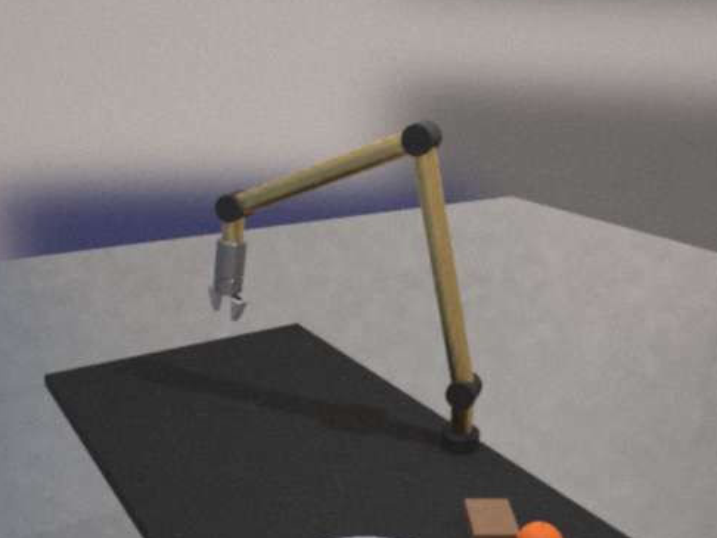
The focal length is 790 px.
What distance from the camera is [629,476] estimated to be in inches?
106.84

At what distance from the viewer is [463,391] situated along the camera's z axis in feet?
4.779

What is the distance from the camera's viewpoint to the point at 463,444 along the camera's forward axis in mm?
1483

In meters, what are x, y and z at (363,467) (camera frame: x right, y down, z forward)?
(0.009, 0.366, 1.438)

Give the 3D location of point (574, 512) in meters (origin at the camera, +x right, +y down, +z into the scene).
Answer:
(0.366, 0.413, 1.324)

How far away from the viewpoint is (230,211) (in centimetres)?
156.2

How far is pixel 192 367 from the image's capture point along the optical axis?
183.0 cm

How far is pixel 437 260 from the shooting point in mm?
1418

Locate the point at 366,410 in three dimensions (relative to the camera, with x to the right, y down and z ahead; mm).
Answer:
(17, 299, 1653)

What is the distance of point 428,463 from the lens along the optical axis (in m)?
1.459

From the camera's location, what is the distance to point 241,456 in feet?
4.805

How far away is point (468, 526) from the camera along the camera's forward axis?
126.2 cm
